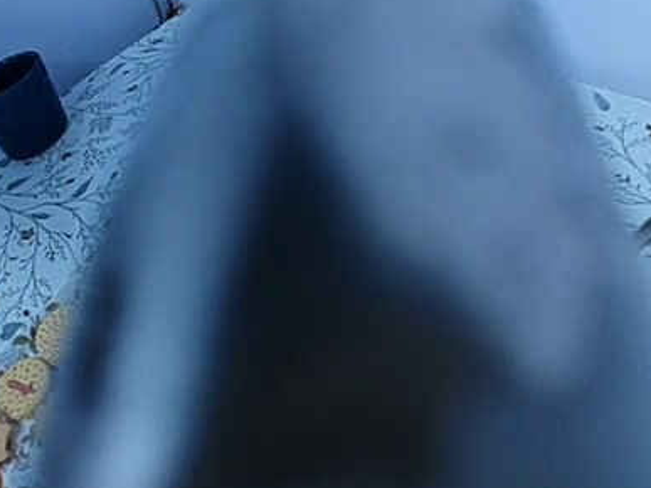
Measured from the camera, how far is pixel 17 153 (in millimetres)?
547

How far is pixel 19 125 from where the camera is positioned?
519mm

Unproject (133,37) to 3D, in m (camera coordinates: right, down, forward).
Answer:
(-0.279, -0.290, 0.755)

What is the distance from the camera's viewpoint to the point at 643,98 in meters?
0.43

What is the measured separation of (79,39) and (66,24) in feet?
0.10

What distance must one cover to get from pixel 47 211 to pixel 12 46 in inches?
11.25

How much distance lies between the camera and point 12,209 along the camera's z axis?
1.634 ft

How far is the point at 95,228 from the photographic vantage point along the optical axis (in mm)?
456

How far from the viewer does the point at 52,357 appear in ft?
1.17

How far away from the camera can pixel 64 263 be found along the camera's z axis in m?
0.43

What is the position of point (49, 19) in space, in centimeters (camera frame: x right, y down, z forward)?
(-36.2, -28.0, 64.3)

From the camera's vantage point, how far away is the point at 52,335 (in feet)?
1.21

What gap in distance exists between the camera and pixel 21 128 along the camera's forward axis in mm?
523

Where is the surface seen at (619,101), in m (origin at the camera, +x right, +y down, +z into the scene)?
(0.249, -0.117, 0.429)
